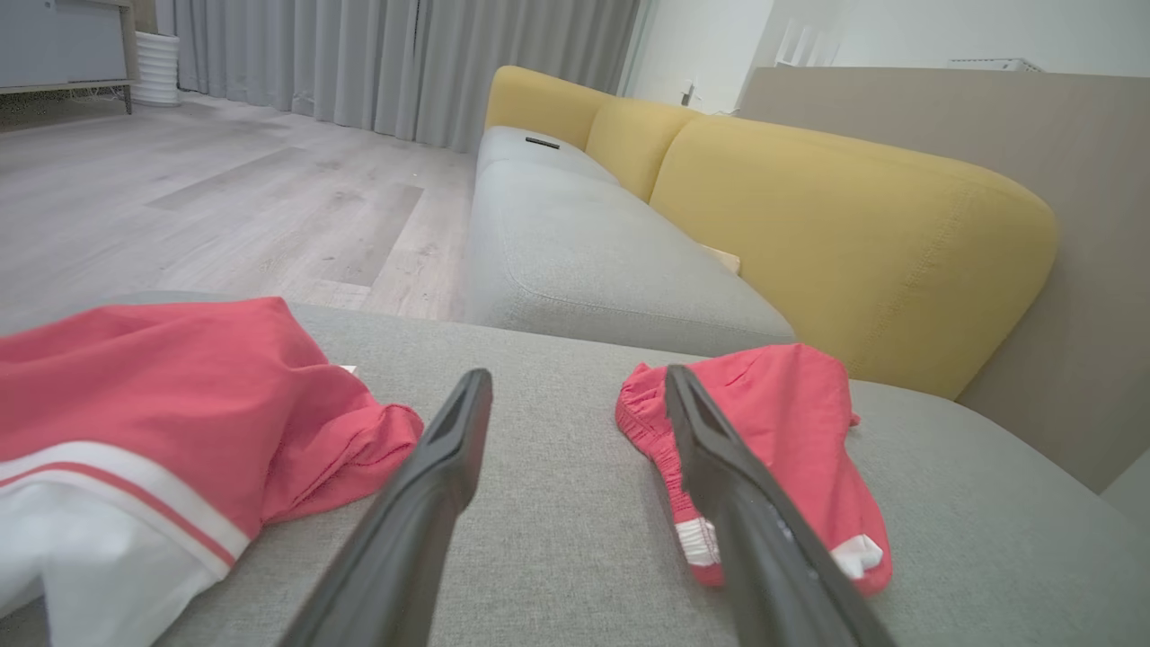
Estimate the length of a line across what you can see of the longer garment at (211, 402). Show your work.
Real size ~ 11.8 cm
Edge pixels: (211, 303), (211, 584)
Size in the image = 584 - 303 = 281 px
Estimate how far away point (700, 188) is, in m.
1.31
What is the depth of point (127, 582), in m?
0.13
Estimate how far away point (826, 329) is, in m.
0.79
